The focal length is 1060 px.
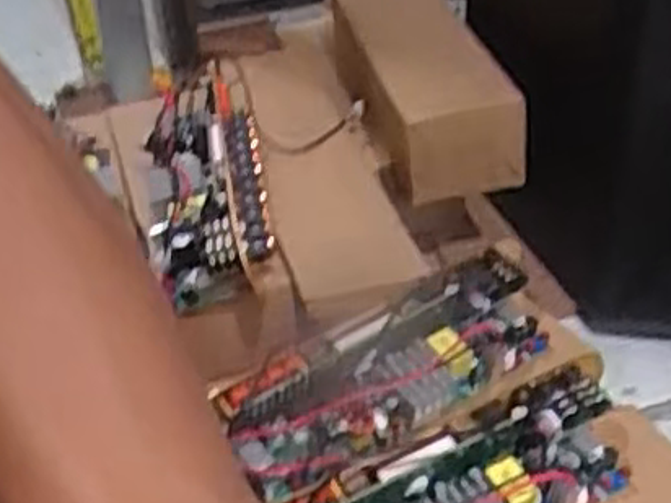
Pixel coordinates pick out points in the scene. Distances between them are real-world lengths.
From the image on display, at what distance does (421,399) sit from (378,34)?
0.468 meters

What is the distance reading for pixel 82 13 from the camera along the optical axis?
1.477m

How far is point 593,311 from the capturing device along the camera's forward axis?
35.48 inches

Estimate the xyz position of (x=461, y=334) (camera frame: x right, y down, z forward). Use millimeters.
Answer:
(85, 57, 727)

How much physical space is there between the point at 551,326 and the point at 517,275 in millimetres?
43

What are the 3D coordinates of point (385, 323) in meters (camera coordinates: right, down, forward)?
(0.033, 0.048, 0.718)

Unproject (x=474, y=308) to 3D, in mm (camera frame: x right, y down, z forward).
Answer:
(95, 39, 738)

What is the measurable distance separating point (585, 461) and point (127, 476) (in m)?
0.522

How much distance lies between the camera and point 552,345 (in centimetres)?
76.5

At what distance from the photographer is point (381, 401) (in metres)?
0.694

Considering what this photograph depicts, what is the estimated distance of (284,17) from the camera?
141.1 centimetres

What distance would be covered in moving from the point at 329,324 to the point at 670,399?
287mm

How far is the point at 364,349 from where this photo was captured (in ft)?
2.337

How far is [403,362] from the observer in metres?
0.711

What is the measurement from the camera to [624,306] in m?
0.892

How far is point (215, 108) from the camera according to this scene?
816 millimetres
